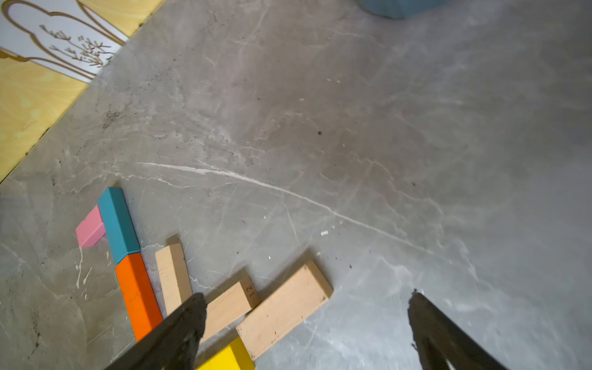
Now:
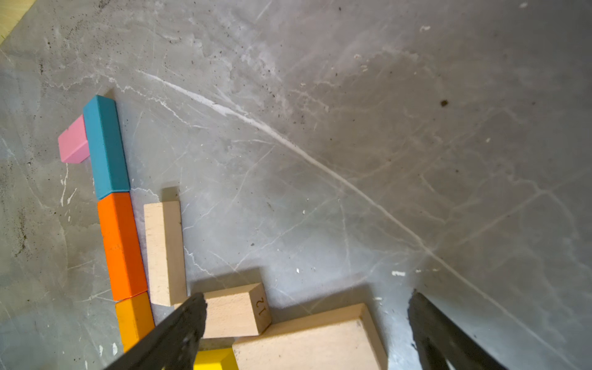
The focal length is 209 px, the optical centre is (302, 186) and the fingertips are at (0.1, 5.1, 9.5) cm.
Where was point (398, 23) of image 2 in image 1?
[288, 100]
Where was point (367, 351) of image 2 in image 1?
[313, 282]
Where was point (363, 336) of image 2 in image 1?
[309, 274]
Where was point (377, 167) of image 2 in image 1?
[298, 176]
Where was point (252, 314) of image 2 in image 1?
[245, 296]
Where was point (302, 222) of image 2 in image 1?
[265, 224]
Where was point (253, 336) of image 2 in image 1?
[248, 312]
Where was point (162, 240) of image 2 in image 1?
[172, 273]
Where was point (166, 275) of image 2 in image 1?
[179, 298]
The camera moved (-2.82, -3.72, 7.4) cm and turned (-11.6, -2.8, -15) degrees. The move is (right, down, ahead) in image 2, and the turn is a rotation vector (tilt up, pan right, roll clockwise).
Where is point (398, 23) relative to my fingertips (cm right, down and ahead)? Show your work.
Match in image 1: (288, 100)
Lens distortion: small
With the camera's turn undone = (288, 100) rotated by (11.6, 2.8, 15) degrees = (328, 46)
Disparity in x = 328 - 398 = -70 px
Pixels from centre = 328 - 302 = 26 px
Depth = (focal length * move right - pixels from centre * move ahead) / disparity = (209 * (-2.82) - 26 * 7.4) / (-70) = (-589.38 - 192.4) / (-70) = -781.78 / (-70) = 11.2 cm
Right of the camera ~ 5.2 cm
Down from the camera ~ -8.2 cm
Offset = (right, down, depth) - fingertips = (5.2, -8.2, 11.2) - (0.1, 5.1, 9.5) = (5.1, -13.3, 1.7) cm
Between the fingers? no
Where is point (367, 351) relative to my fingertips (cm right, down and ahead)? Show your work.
Match in image 1: (313, 282)
Lens distortion: small
With the camera's turn undone = (313, 282) rotated by (11.6, 2.8, 15) degrees = (304, 236)
Disparity in y = 236 - 351 = -115 px
Pixels from centre = 236 - 186 = 50 px
Depth = (focal length * move down - pixels from centre * move ahead) / disparity = (209 * (-3.72) - 50 * 7.4) / (-115) = (-777.48 - 370) / (-115) = -1147.48 / (-115) = 10.0 cm
Right of the camera ~ 3.1 cm
Down from the camera ~ 7.4 cm
Offset = (right, down, depth) - fingertips = (3.1, 7.4, 10.0) - (0.1, 5.1, 9.5) = (3.0, 2.3, 0.5) cm
Between the fingers? no
